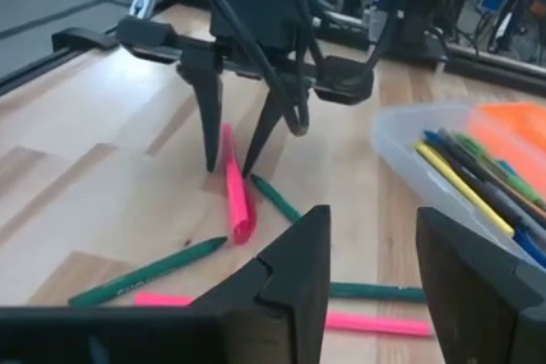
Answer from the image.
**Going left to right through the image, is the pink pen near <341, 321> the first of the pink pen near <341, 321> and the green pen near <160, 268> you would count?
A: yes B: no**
B

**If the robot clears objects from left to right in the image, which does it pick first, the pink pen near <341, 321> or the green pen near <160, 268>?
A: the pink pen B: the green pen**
B

